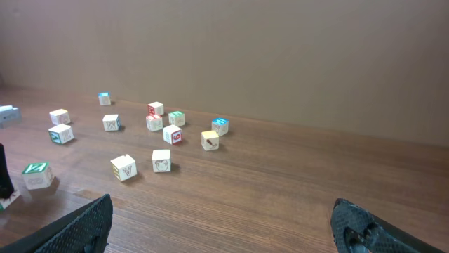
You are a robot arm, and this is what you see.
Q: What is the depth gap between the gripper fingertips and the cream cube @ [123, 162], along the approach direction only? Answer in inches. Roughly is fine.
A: Around 10 in to go.
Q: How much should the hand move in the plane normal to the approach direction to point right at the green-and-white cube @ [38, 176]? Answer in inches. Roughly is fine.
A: It's 11 in left and 6 in down.
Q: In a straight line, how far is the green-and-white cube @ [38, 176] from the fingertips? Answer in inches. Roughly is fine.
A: Something like 15 in.
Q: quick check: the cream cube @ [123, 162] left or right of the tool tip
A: Left.
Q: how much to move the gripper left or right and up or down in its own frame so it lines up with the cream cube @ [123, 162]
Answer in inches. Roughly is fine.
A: Move 7 in left and 6 in down.
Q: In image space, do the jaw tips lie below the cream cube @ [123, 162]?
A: Yes.
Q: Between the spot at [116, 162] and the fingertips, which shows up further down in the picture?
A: In the picture, the fingertips appear further down.
